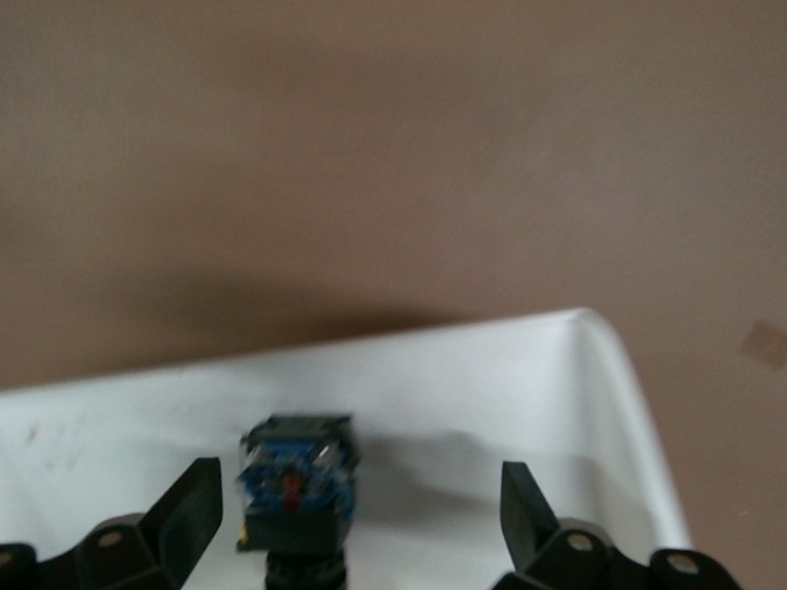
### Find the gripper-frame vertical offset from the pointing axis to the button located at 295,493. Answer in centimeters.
3.8 cm down

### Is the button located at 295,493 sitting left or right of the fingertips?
Left

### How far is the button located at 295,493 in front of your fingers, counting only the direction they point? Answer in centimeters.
5.2 cm

